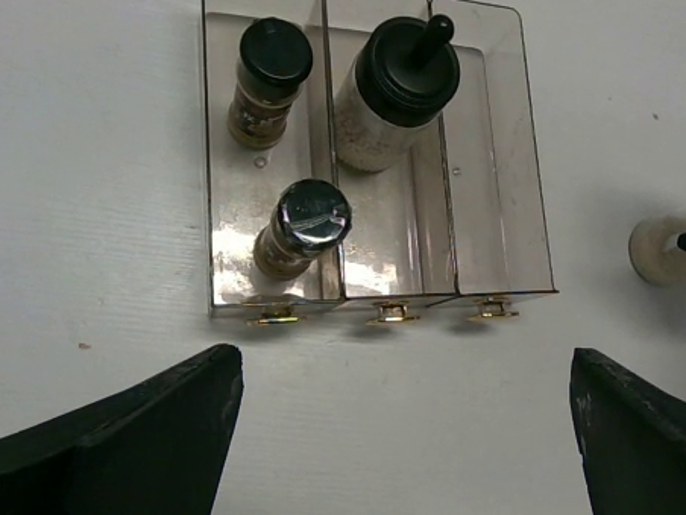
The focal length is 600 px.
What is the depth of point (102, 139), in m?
0.393
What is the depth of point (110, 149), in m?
0.395
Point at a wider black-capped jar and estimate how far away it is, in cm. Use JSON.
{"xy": [402, 78], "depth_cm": 35.4}
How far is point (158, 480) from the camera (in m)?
0.105
